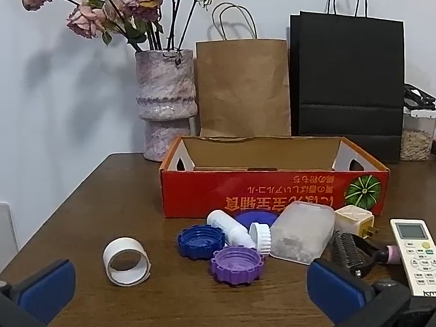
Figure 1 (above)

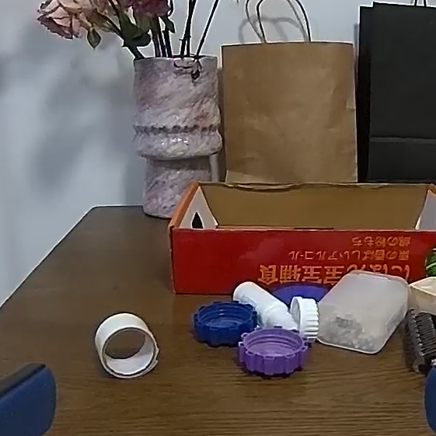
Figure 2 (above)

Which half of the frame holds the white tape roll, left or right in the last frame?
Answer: left
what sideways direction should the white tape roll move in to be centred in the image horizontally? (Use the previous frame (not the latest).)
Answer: right
